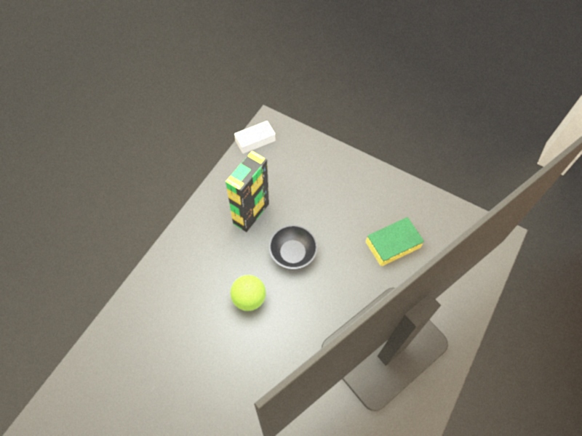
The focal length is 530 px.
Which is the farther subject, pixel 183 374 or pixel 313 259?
pixel 313 259

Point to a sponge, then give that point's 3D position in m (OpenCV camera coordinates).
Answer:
(394, 241), at (0.225, 0.051, 1.147)

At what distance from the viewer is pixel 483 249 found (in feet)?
2.975

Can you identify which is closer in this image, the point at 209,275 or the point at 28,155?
the point at 209,275

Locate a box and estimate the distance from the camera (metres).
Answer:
(254, 136), 1.278 metres

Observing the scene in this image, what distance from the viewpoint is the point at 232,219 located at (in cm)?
117.4

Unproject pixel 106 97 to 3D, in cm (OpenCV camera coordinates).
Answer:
(-81.9, -53.8, 234.5)

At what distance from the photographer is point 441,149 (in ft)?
7.345

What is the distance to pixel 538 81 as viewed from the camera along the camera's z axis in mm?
2427

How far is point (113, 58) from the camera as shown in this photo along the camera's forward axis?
245.3 centimetres

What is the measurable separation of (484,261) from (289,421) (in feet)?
1.889

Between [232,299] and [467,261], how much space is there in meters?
0.465

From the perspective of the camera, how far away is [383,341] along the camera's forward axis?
0.937 metres

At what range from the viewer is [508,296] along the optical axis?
193.3cm

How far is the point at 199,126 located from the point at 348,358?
5.582ft

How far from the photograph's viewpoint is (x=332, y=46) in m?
2.513

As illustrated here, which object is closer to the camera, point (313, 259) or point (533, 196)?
point (533, 196)

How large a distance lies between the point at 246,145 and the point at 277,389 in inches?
31.43

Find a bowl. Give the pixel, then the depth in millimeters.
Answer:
(292,246), 1169 millimeters

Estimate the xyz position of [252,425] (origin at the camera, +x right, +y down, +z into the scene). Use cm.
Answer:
(-7.4, 39.3, 99.7)
